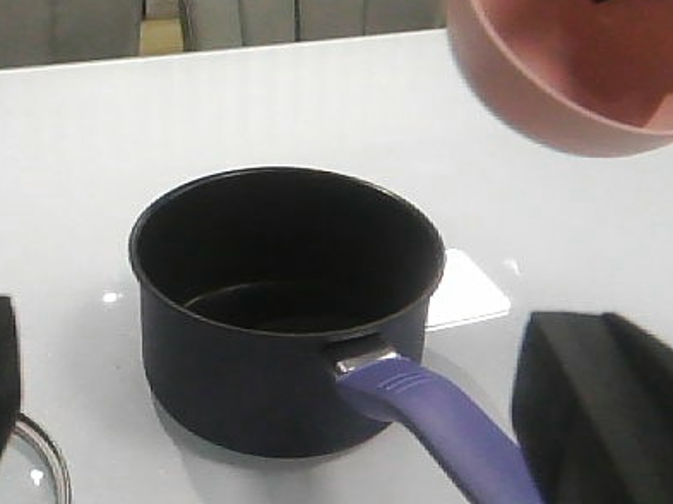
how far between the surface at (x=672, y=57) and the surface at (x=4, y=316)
37.0 cm
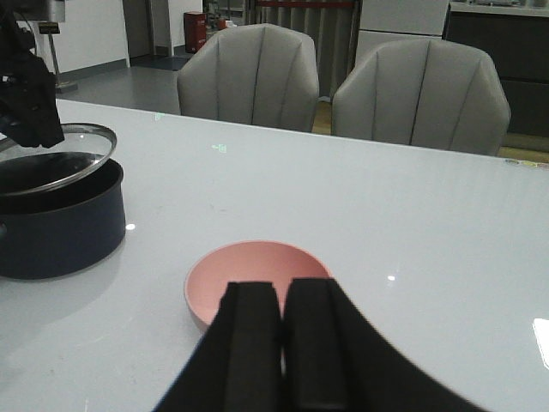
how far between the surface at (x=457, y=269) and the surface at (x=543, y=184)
35.7 cm
